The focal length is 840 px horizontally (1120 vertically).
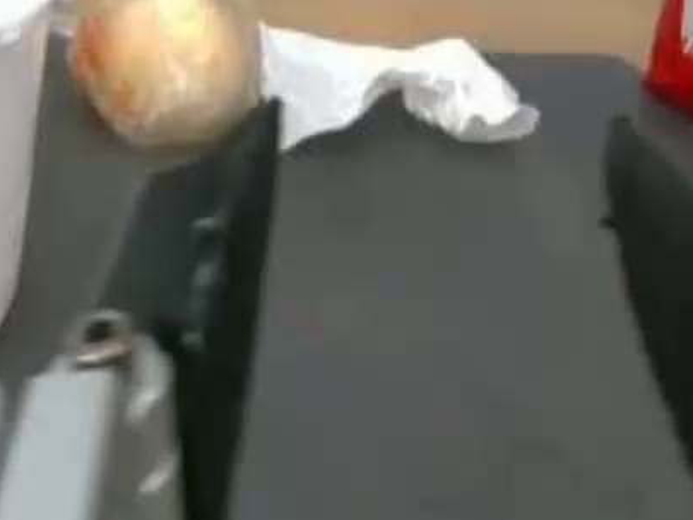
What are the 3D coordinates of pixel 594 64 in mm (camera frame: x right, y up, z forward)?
(191, 114, 627)

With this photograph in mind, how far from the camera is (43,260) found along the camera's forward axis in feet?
1.07

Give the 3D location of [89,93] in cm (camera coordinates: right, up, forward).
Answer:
(-12.4, 6.1, 40.5)

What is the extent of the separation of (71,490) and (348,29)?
1.882 feet

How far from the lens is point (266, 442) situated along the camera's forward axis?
10.32 inches

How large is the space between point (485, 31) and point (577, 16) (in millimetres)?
136

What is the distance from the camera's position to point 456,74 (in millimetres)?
502

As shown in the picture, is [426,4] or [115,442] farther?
[426,4]

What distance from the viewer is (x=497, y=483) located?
26.2 cm

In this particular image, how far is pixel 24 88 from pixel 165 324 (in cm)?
17.2

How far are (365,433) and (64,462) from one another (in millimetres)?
205

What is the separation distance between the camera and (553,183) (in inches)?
17.42

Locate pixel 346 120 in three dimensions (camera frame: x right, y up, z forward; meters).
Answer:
(0.000, 0.056, 0.441)

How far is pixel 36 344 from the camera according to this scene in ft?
0.94

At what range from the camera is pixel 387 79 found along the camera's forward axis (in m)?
0.45

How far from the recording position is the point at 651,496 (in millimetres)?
265

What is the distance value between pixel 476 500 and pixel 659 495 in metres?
0.06

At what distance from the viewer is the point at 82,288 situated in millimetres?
315

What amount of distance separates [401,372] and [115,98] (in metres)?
0.18
